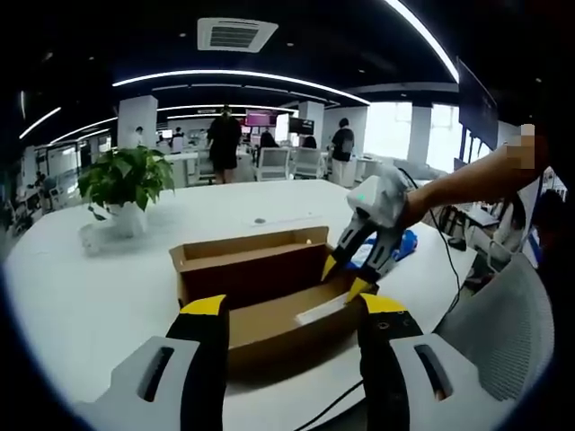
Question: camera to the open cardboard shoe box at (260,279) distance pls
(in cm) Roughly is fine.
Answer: Close to 33 centimetres.

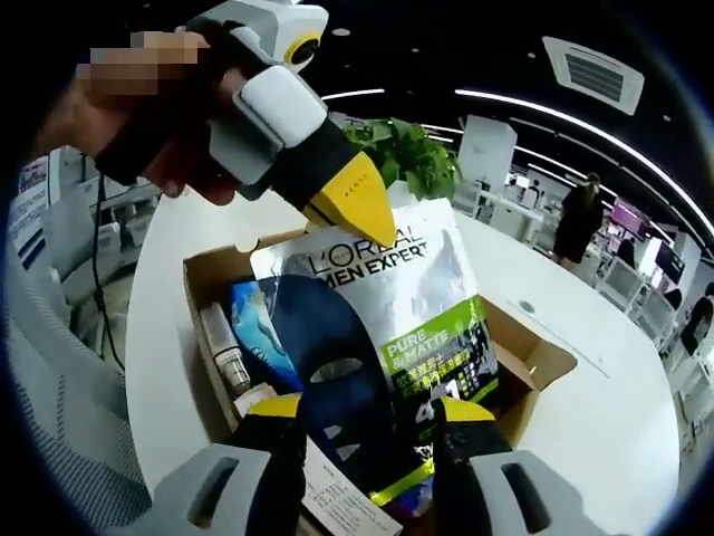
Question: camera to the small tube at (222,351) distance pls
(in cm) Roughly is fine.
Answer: Close to 18 centimetres.

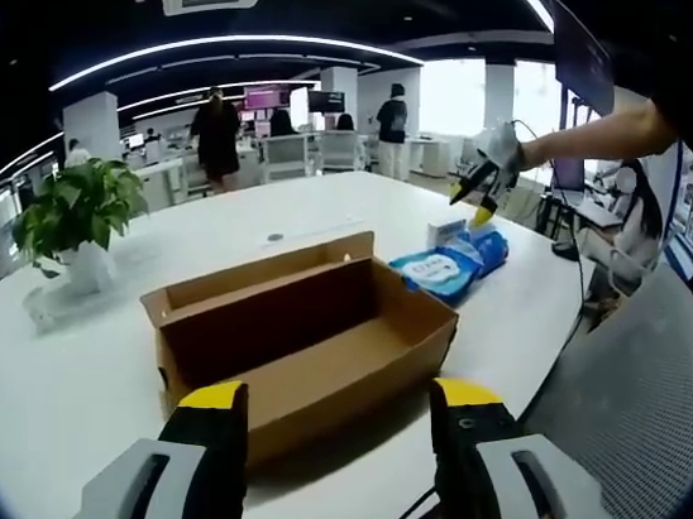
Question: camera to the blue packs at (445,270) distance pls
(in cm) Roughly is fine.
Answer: Close to 43 centimetres.

